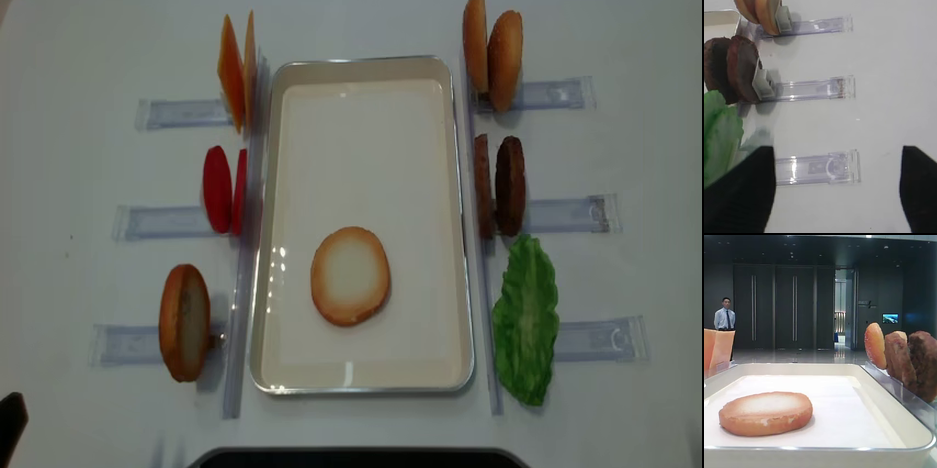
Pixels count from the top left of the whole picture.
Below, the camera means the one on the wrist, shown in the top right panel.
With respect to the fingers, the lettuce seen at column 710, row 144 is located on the left.
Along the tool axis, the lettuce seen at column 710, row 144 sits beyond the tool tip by 13 cm.
